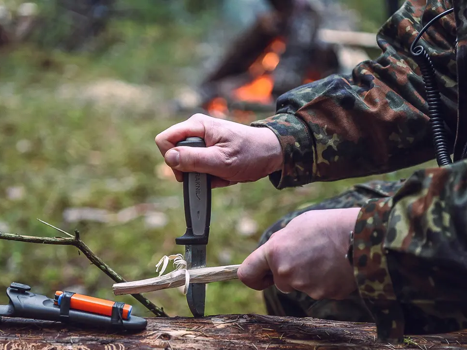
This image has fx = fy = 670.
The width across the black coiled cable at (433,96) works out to 0.019 meters.
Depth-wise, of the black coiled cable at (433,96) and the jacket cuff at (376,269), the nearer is the jacket cuff.
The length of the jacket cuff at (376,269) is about 0.160 meters.
